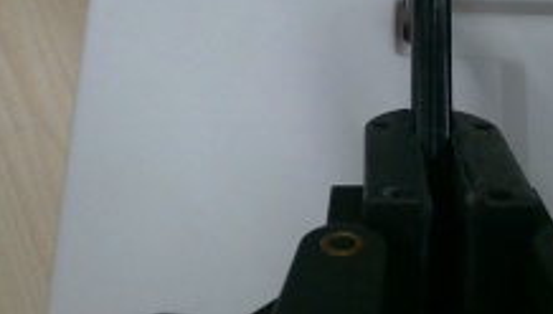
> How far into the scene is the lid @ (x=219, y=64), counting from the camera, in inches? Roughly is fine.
around 5 inches
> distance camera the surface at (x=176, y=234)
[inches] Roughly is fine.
around 5 inches
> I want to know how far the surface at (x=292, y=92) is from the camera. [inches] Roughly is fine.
around 5 inches
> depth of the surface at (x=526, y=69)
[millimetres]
around 137 millimetres
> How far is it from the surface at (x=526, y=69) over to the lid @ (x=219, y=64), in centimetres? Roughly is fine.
around 8 centimetres
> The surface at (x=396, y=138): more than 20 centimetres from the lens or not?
no
